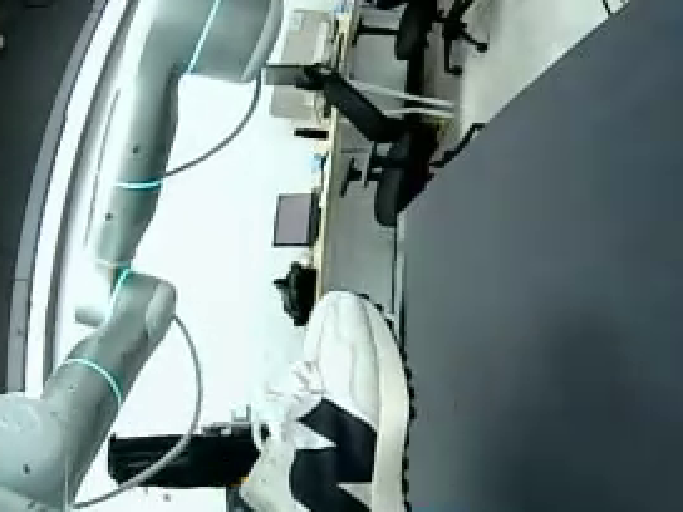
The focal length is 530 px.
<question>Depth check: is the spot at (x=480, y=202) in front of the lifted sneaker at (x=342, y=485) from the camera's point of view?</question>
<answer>no</answer>
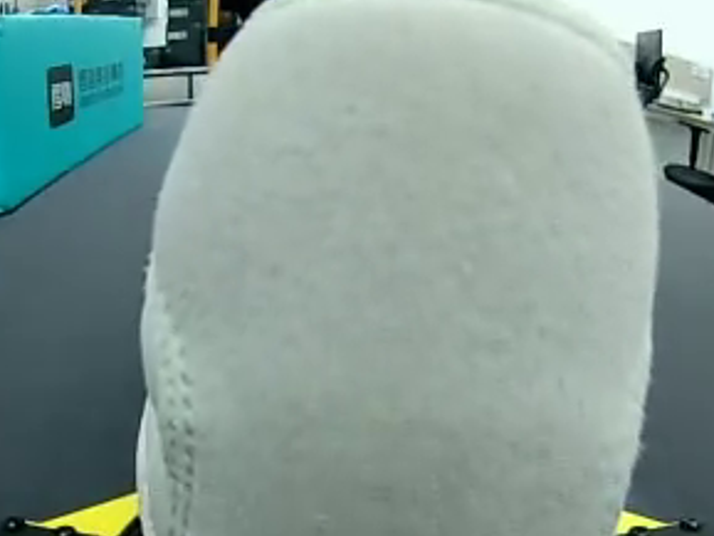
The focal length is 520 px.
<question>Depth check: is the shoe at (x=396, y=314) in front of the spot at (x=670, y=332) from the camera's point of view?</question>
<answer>yes</answer>
